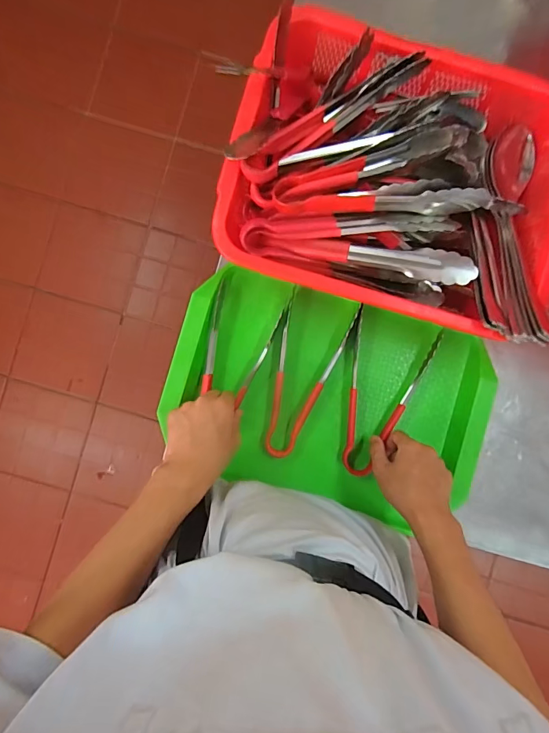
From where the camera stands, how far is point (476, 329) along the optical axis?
0.47 m

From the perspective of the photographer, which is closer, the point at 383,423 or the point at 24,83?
the point at 383,423

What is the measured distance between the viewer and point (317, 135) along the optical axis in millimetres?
478

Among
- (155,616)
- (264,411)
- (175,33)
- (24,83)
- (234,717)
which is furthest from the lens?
(175,33)

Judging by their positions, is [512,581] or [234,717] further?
[512,581]

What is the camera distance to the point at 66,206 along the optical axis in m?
1.34

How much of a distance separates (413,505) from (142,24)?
1652 millimetres

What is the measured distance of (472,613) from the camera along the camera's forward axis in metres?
0.37

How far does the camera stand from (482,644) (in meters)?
0.36

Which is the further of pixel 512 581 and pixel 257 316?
pixel 512 581

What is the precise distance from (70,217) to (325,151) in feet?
3.85

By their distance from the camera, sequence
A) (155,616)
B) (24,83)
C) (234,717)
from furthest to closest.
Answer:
(24,83), (155,616), (234,717)

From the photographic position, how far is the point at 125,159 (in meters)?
1.42

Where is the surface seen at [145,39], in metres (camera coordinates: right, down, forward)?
(-0.426, -1.081, 1.360)

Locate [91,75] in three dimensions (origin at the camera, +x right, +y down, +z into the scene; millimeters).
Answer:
(-590, -936, 1323)

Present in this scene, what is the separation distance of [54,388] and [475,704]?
135.6 cm

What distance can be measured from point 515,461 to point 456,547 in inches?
9.21

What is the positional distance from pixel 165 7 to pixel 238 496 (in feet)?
5.31

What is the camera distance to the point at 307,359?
0.57 meters

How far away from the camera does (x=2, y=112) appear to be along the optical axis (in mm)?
1230

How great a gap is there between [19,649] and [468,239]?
2.024 feet

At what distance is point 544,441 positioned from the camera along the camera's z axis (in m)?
0.58

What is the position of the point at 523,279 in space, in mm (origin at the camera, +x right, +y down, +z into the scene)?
(292, -101, 481)
